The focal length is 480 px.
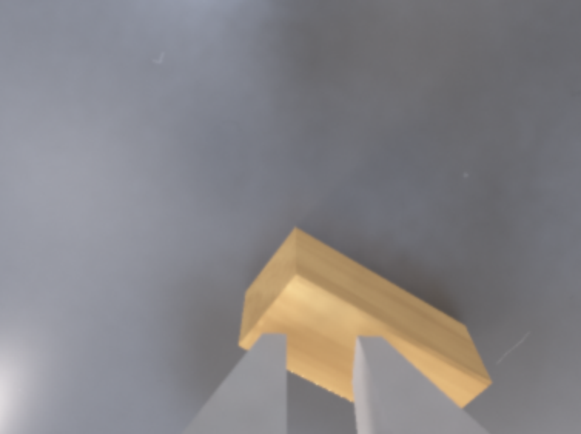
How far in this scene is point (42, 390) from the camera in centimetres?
17.7

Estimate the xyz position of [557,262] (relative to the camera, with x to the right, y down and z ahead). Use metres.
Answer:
(0.082, 0.014, 0.150)

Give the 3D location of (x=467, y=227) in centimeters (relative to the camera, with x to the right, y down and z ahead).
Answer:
(5.2, 0.3, 14.4)

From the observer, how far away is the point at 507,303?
157 millimetres

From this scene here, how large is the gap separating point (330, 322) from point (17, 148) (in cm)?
9.8

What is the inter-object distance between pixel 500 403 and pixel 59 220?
0.17m

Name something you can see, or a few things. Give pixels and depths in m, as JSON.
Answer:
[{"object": "block", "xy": [345, 308], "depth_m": 0.125}]

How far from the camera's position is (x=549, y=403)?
0.18m

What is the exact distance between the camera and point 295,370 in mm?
135

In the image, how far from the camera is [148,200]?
14.0cm

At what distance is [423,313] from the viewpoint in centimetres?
14.8

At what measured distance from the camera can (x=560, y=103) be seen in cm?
12.7

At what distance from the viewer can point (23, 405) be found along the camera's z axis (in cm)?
18.0
